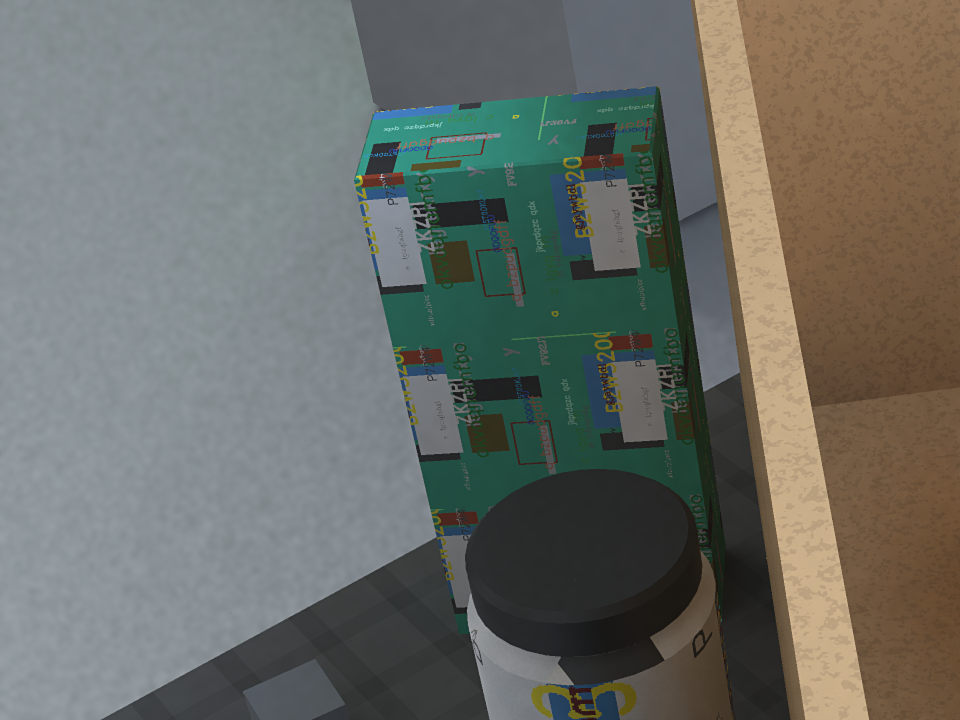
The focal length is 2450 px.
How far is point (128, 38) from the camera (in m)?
3.032
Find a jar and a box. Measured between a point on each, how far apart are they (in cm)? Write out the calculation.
Jar: at (595, 604), depth ≈ 59.0 cm
Box: at (537, 303), depth ≈ 69.7 cm
Offset across the image ≈ 7.6 cm
Depth offset = 69.7 − 59.0 = 10.7 cm
Straight-line distance = √(offset across the image² + depth offset²) = √(7.6² + 10.7²) = 13.1 cm
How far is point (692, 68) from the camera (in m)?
2.402
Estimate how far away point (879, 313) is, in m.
0.815
